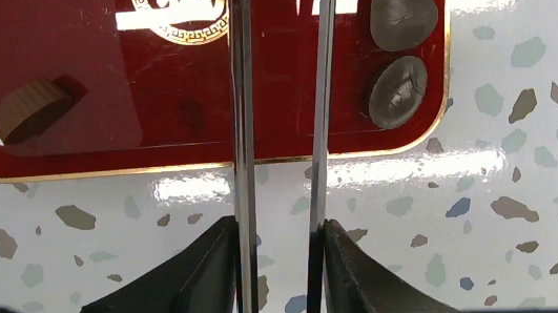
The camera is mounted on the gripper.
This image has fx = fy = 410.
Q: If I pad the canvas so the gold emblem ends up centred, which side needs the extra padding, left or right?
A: left
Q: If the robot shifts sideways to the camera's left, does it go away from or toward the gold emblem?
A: toward
